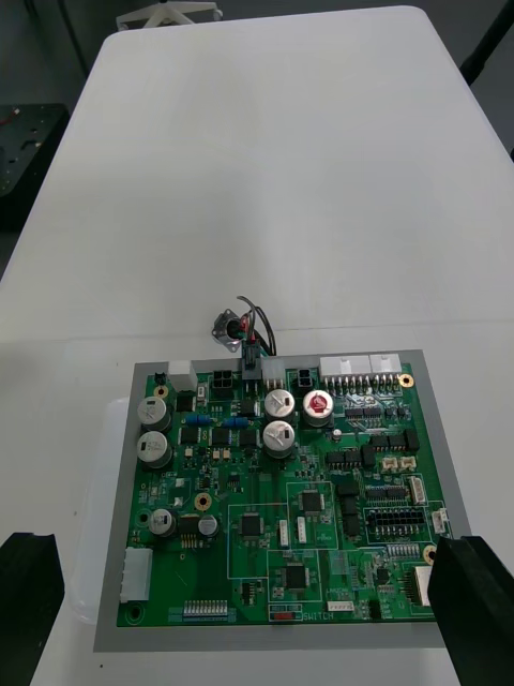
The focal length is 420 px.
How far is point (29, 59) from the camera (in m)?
2.68
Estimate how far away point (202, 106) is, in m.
0.76
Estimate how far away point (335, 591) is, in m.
0.21
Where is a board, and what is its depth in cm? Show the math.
Pixel: (358, 541)
Endpoints: (132, 499), (441, 492)
Apparent size = sqrt((441 - 132)^2 + (499 - 492)^2) = 309 px
Real size ≈ 17.4 cm
Depth = focal length * real size / apparent size = 420 * 17.4 / 309 = 23.7 cm
